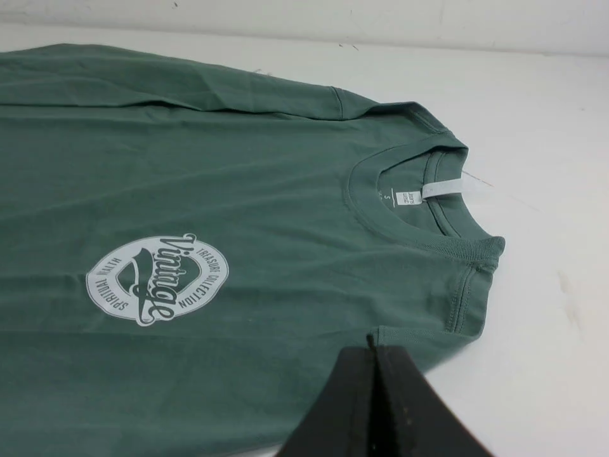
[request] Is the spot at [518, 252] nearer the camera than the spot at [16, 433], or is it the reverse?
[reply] the spot at [16, 433]
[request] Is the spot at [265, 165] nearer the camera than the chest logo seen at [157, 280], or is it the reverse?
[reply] the chest logo seen at [157, 280]
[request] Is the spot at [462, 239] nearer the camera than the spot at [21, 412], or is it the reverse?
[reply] the spot at [21, 412]
